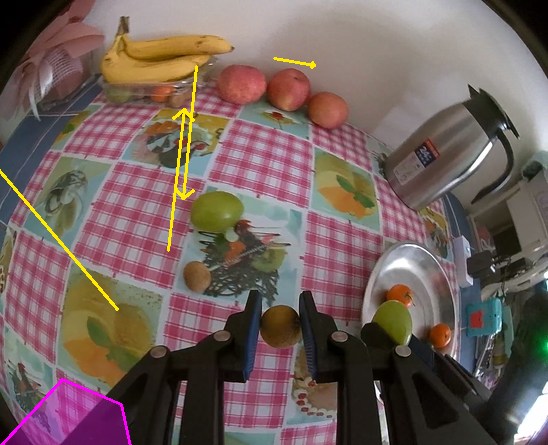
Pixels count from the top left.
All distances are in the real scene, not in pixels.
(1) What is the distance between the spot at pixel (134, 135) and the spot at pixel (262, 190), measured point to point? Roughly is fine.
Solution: 19 centimeters
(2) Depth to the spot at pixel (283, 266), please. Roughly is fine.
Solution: 21 centimeters
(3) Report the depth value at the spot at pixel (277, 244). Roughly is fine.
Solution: 22 centimeters
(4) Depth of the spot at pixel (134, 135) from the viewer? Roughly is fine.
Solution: 20 centimeters
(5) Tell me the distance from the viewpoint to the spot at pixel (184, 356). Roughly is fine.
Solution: 7 centimeters
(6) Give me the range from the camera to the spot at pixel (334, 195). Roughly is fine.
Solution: 27 centimeters
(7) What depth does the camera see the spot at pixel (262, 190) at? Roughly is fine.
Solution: 24 centimeters
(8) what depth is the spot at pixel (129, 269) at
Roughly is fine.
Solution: 16 centimeters
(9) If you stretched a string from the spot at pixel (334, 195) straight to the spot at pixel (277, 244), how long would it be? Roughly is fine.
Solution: 11 centimeters
